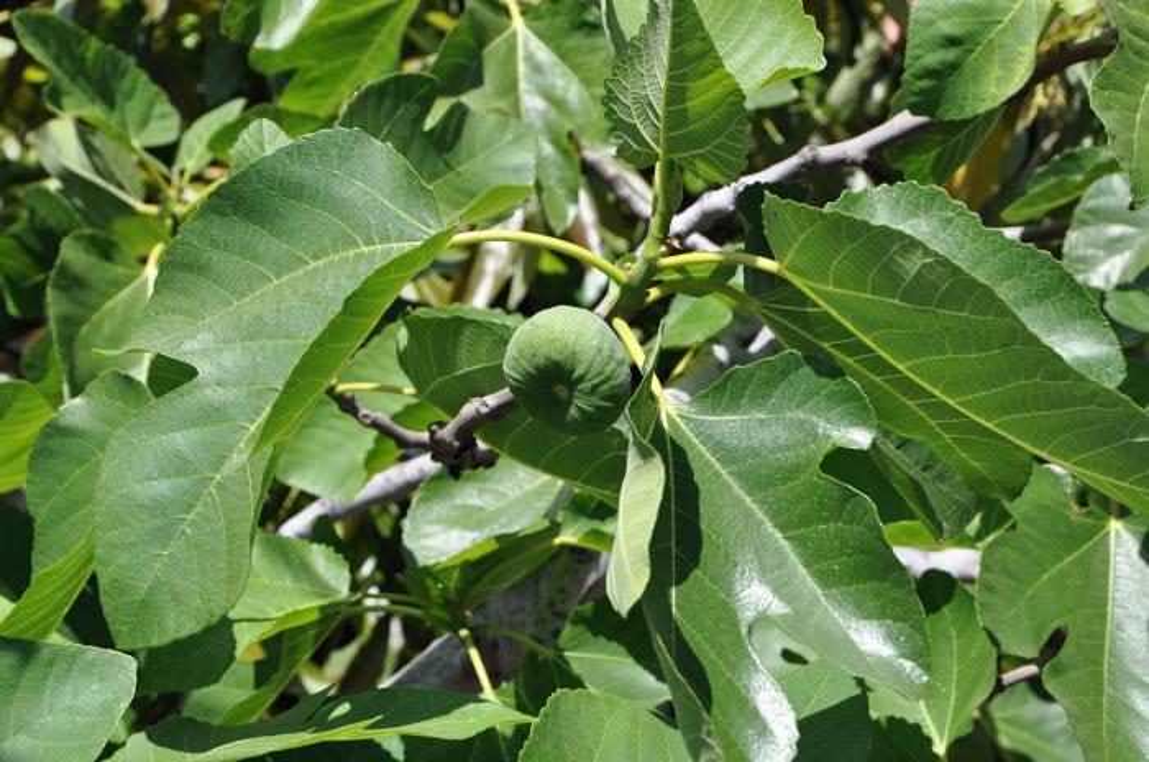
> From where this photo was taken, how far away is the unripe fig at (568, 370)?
510 mm
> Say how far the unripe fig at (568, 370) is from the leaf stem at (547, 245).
56 mm
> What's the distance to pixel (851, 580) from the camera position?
513 mm
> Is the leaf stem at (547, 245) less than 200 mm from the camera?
Nope
